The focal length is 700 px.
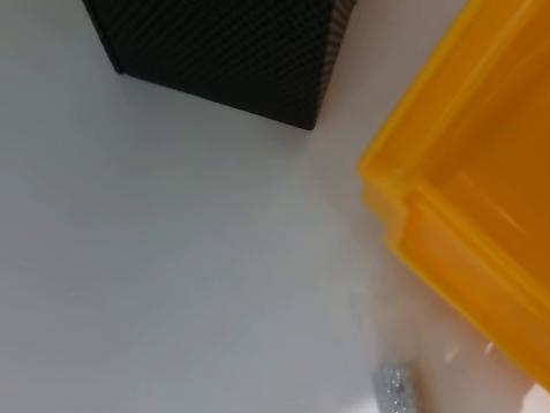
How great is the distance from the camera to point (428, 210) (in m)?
0.166

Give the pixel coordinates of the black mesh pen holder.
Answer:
(219, 15)

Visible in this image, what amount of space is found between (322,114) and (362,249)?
49mm

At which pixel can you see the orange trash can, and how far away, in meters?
[506, 200], 0.227 meters

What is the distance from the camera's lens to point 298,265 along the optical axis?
0.223 meters

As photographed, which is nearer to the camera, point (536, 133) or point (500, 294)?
point (500, 294)

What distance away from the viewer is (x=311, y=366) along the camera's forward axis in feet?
0.701

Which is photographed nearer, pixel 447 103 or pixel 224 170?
pixel 447 103

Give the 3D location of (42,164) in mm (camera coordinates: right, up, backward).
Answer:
(-76, 14, -232)

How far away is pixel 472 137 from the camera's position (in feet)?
0.720

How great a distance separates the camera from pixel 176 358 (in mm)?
214

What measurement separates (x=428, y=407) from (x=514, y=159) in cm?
8.5

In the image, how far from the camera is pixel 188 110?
23.8cm

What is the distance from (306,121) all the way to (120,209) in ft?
0.220

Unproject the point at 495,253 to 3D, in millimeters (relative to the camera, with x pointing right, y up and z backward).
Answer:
(51, -11, -160)

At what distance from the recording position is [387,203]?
0.171 m

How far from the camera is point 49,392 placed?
0.692 ft

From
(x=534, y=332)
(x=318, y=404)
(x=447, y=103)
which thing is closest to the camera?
(x=447, y=103)

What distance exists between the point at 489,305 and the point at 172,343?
0.095 meters
